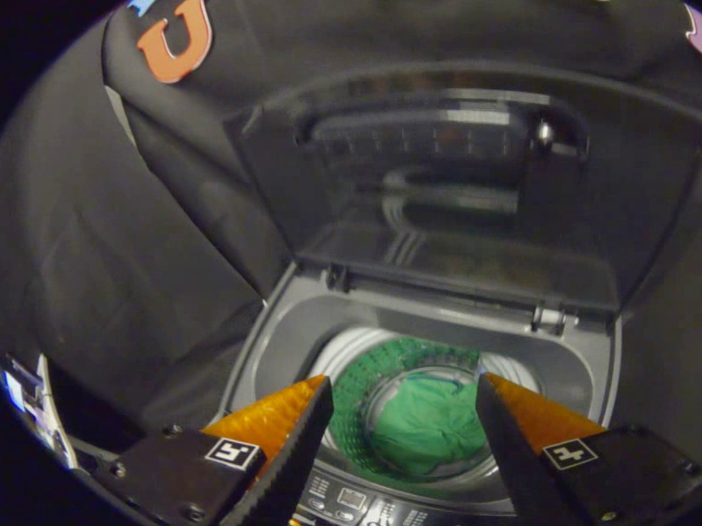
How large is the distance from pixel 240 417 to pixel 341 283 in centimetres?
23.7

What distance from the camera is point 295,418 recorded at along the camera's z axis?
10.5 cm

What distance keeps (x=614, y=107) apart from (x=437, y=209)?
6.43 inches

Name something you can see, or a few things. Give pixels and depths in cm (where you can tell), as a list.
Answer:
- green clothes (426, 427)
- washing machine (593, 362): 19.1 cm

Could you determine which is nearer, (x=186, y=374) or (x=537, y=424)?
(x=537, y=424)

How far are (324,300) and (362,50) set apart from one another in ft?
1.458

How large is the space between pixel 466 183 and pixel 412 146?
0.163ft

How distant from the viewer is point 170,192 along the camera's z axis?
2.733 ft

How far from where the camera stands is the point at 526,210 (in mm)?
187

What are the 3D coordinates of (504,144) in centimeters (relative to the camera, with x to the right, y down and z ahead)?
(9.3, -8.8, 15.3)

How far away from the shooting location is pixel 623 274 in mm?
173

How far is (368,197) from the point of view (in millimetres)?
241

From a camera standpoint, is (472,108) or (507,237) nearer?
(472,108)

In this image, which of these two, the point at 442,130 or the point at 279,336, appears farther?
the point at 279,336

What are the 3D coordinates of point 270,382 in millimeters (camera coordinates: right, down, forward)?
(-97, 151, 297)

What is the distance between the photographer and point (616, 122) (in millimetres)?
96

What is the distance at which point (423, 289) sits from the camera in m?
0.297

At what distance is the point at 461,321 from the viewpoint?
0.261 meters
